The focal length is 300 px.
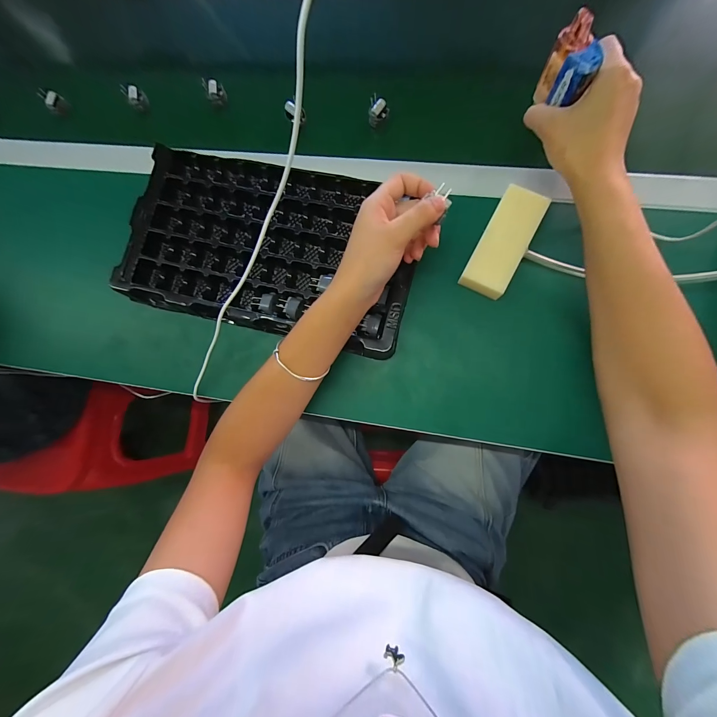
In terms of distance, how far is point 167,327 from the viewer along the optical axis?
39.1 centimetres

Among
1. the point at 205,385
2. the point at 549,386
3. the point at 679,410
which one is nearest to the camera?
the point at 679,410

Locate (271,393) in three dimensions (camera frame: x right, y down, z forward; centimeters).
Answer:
(-8.6, 3.5, 29.9)

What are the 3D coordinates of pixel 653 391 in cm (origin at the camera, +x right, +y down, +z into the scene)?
(24.0, 2.7, 24.5)

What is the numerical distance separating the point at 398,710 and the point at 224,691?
10.5cm

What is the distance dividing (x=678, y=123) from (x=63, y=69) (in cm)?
206.6

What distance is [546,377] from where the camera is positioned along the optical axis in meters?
0.324

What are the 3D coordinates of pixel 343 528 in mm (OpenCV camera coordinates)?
(-22, 243, 431)

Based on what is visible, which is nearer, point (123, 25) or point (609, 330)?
point (609, 330)

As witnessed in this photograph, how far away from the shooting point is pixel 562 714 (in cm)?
16.6

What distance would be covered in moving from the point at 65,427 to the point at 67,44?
4.946ft

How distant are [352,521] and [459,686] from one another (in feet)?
0.859

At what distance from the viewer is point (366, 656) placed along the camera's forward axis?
8.64 inches

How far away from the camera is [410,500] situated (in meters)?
0.466

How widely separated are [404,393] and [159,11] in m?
1.744

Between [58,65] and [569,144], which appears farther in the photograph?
[58,65]

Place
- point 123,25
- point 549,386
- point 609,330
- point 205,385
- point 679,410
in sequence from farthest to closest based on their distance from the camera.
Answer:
1. point 123,25
2. point 205,385
3. point 549,386
4. point 609,330
5. point 679,410

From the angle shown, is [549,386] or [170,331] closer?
[549,386]

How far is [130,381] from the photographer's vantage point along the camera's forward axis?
40.9cm

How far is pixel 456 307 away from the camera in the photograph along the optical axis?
1.169 feet

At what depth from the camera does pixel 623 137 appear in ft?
0.993

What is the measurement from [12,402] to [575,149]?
0.908 metres

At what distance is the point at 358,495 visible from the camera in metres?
0.457
